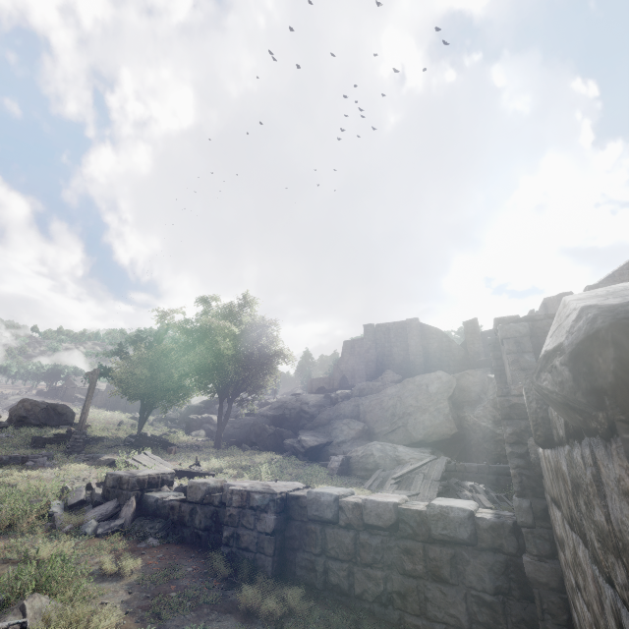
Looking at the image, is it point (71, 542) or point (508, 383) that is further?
point (508, 383)

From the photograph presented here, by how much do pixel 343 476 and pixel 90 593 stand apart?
1487 centimetres

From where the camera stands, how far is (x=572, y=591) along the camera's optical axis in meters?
2.81

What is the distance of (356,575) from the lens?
17.2 ft

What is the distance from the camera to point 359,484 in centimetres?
1585

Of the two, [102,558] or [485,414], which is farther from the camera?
[485,414]

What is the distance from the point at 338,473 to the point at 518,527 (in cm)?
1522

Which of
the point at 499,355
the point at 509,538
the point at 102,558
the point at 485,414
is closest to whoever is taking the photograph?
the point at 509,538

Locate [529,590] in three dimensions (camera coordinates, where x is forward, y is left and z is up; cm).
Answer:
(420, -286, -368)

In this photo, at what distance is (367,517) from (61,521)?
24.2ft

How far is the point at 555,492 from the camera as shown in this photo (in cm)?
248

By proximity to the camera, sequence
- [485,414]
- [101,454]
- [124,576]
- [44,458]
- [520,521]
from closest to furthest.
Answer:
1. [520,521]
2. [124,576]
3. [44,458]
4. [101,454]
5. [485,414]

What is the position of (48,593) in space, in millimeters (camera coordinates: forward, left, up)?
(4703, 3976, -4167)

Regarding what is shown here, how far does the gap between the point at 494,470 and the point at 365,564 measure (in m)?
14.4

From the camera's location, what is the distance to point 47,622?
390 centimetres

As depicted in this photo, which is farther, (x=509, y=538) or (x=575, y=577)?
(x=509, y=538)

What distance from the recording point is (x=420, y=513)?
5094 mm

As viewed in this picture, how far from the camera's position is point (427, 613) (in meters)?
4.63

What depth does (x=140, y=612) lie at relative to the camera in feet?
15.0

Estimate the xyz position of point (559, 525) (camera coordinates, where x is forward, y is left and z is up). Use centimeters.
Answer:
(276, -215, -185)

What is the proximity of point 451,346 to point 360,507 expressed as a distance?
92.1 feet

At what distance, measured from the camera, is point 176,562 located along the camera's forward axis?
6.16 metres

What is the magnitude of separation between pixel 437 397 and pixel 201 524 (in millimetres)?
21189
